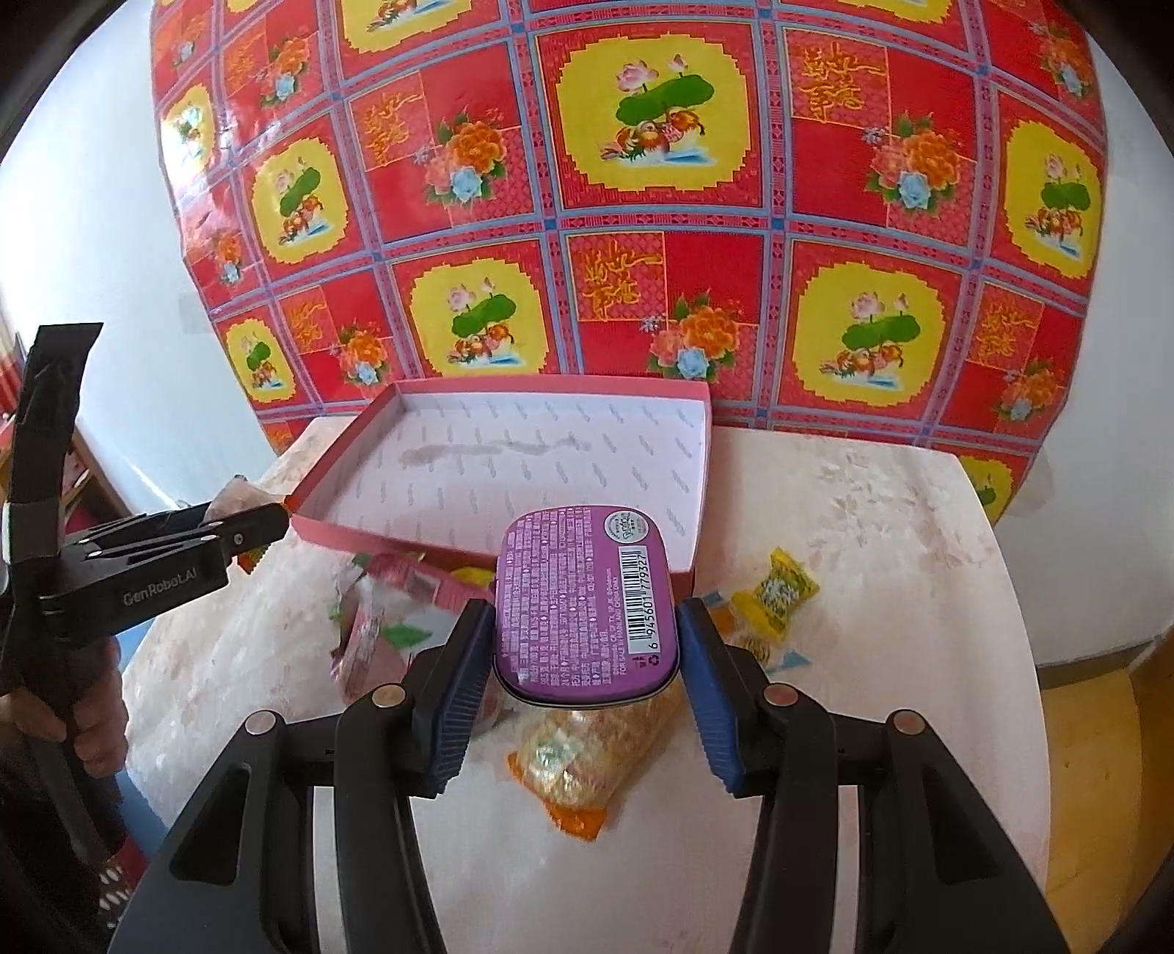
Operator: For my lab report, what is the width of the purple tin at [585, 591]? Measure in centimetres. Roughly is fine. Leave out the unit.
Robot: 5
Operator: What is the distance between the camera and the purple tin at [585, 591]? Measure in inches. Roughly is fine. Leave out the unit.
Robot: 5
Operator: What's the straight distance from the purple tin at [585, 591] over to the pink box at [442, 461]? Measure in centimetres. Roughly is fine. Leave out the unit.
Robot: 25
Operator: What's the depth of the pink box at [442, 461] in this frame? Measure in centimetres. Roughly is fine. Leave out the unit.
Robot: 34
